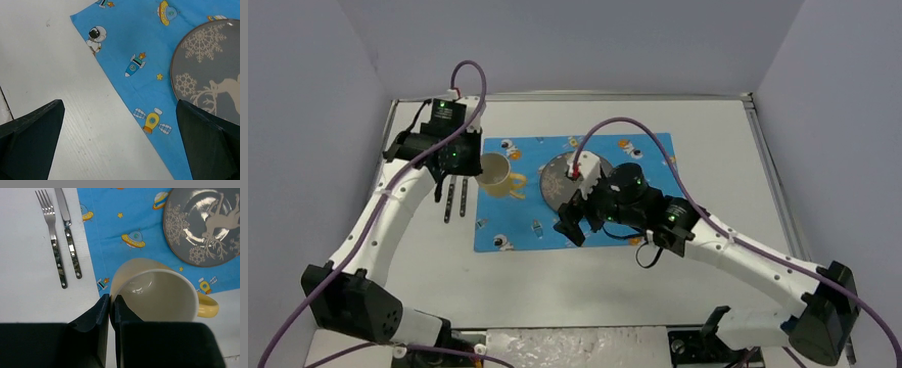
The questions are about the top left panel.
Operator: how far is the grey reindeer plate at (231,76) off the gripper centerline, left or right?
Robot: 198 mm right
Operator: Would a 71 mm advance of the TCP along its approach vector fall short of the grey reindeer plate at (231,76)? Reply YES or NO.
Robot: YES
